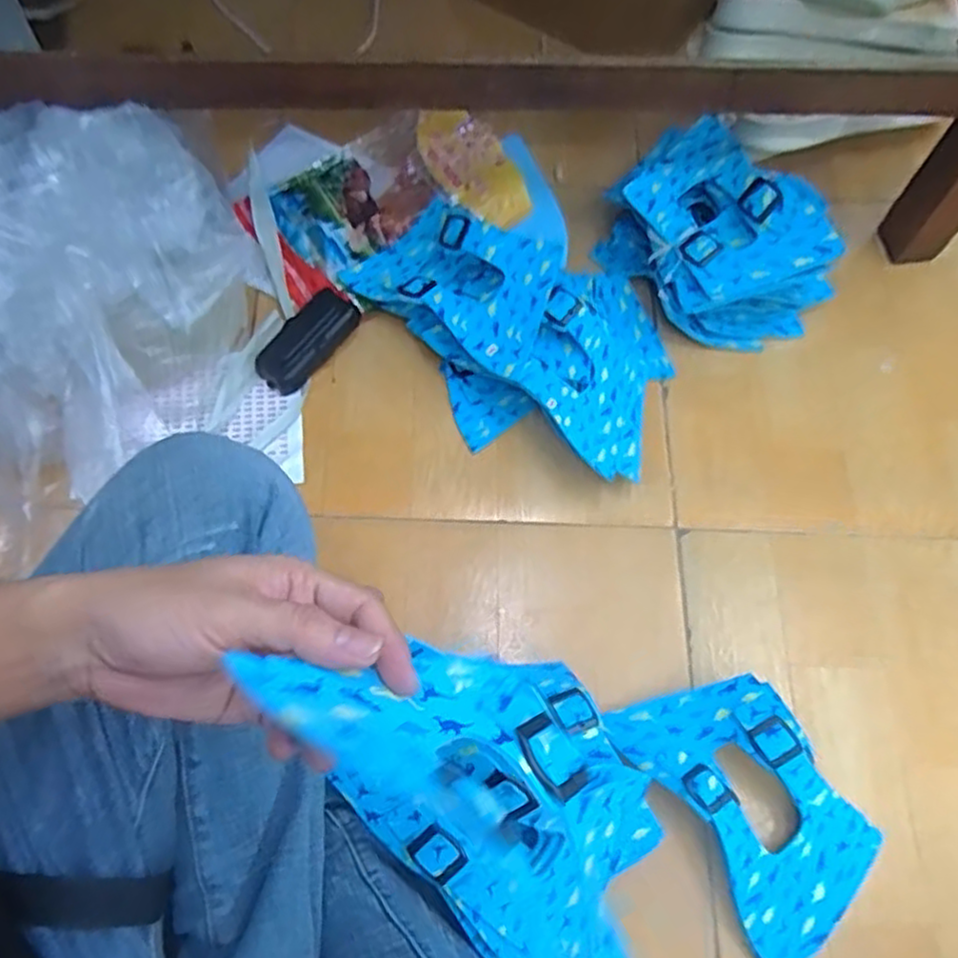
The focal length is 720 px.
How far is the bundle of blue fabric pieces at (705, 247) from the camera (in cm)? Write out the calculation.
Edge pixels: (616, 182), (800, 335)
True size ~ 22.9 cm
Size in pixels = sqrt((800 - 616)**2 + (335 - 182)**2) = 239 px
Distance from the camera = focal length * true size / size in pixels = 720 * 22.9 / 239 = 69.0 cm
